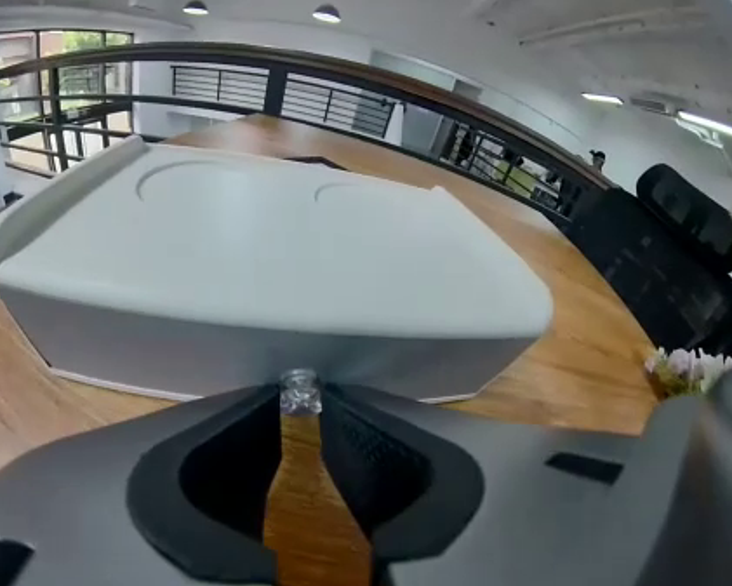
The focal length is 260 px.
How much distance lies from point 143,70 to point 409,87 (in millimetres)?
7582

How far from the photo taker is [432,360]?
0.118m

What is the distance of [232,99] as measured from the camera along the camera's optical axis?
509.4cm

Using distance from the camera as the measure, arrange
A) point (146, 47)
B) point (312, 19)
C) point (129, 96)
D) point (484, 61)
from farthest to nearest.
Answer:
1. point (484, 61)
2. point (312, 19)
3. point (129, 96)
4. point (146, 47)

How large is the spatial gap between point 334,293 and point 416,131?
8.507 m

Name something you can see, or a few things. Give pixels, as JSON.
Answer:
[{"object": "small clear knob", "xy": [298, 395]}]

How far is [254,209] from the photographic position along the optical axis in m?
0.104

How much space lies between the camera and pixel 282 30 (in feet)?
13.218

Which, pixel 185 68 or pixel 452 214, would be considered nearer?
pixel 452 214

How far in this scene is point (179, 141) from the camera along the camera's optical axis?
308 mm

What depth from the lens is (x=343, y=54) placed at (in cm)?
465.2

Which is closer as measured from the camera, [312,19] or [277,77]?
[277,77]

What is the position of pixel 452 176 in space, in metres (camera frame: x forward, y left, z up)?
(0.714, -0.262, 0.326)

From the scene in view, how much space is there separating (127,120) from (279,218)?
27.505 feet

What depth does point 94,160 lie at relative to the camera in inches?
2.99

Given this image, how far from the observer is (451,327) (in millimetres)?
109

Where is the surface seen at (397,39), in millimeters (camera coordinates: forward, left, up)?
(4383, -1047, 5596)

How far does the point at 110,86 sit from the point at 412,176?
7686mm
